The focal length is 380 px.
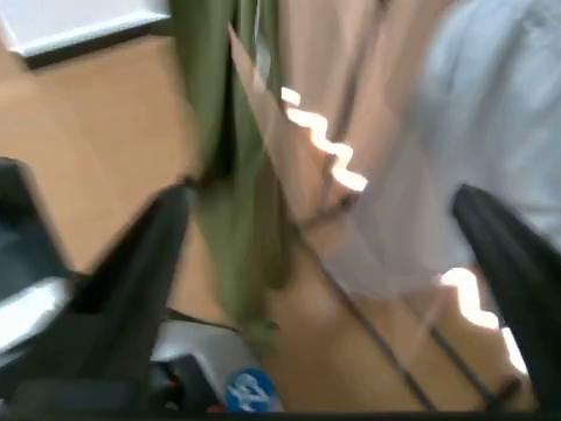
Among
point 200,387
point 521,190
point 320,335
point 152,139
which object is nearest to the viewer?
point 521,190

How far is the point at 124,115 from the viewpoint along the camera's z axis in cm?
150.1

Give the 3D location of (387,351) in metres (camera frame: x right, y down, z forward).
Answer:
(0.294, 0.386, 1.026)

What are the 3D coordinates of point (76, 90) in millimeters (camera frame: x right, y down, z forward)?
(-827, -487, 1566)

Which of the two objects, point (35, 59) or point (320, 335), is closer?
point (320, 335)

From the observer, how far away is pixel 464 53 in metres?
0.40

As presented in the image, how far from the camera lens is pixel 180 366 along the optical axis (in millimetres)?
799

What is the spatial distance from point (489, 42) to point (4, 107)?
1734mm

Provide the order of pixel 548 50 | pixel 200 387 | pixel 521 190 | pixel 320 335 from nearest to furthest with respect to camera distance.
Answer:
1. pixel 548 50
2. pixel 521 190
3. pixel 200 387
4. pixel 320 335

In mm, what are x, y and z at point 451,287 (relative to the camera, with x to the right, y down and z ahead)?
(515, 230, 1115)

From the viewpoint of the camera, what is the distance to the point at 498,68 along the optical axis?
39.5cm

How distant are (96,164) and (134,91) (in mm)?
368

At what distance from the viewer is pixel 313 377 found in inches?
39.37

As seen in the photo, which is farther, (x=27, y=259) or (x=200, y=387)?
(x=200, y=387)

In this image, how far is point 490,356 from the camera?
1012 millimetres

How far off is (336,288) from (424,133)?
683mm

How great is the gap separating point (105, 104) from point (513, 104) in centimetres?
149.4

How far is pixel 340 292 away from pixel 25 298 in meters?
0.83

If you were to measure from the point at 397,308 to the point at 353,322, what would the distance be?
136mm

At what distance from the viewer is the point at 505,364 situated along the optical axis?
3.296 ft

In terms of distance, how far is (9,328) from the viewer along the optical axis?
0.41 meters

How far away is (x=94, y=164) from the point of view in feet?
4.54

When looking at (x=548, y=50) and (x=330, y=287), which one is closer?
(x=548, y=50)
